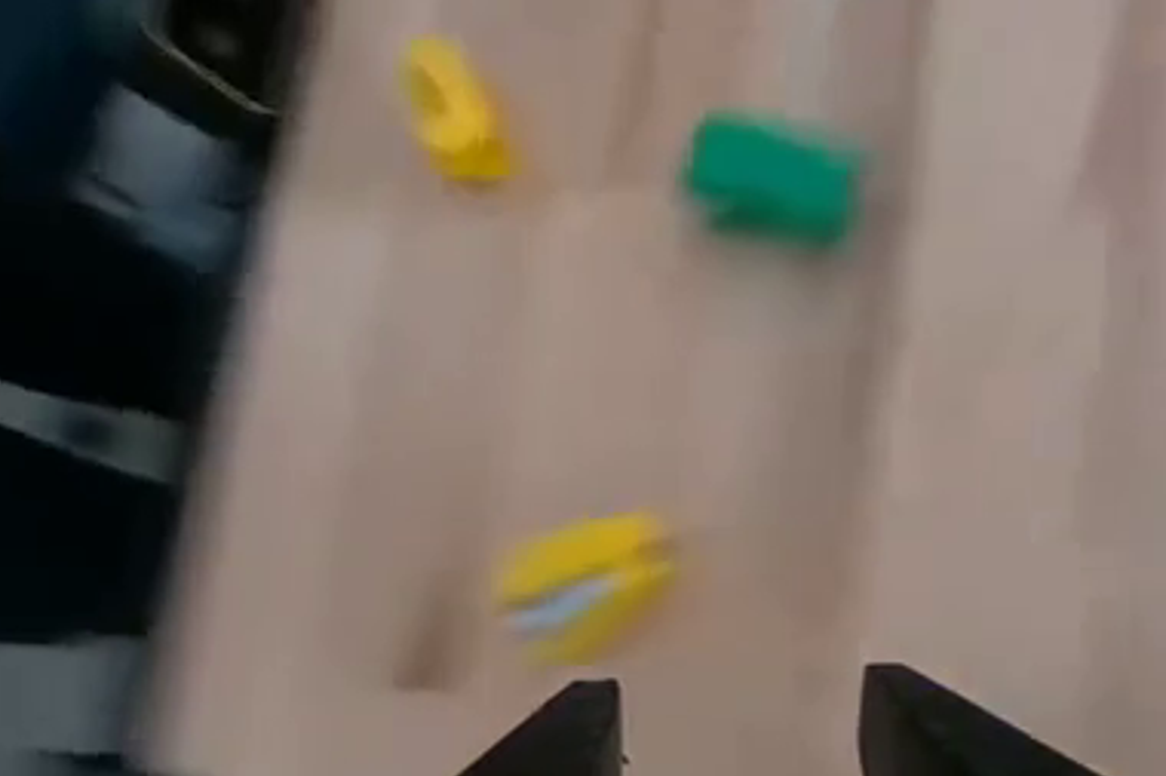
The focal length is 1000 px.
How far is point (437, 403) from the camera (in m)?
0.26
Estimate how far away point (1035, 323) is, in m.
0.21
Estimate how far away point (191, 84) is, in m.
0.26
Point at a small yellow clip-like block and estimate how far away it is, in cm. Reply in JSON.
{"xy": [458, 127], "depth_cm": 25.0}
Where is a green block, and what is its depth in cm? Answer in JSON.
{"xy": [771, 173], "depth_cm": 21.5}
